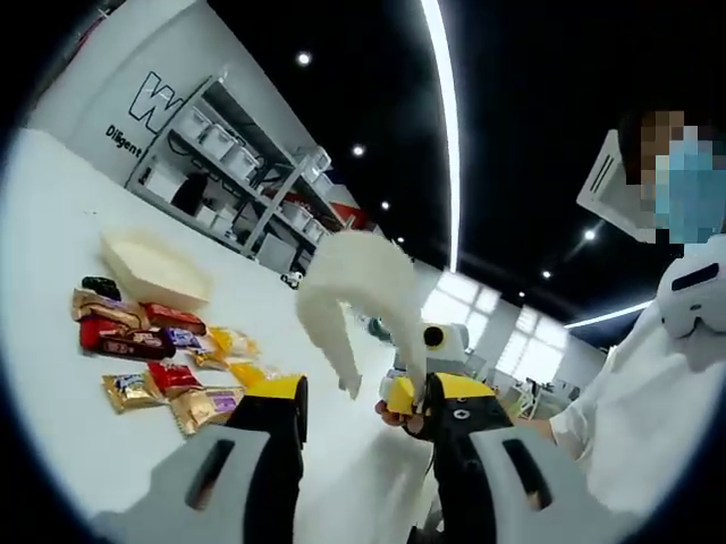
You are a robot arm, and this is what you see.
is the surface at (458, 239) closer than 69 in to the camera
no

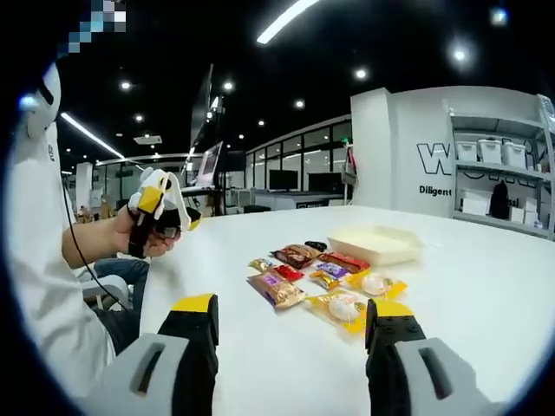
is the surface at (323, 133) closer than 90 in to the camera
no

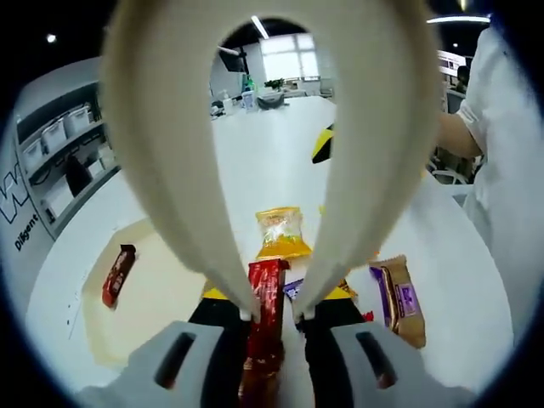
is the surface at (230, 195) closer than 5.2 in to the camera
no

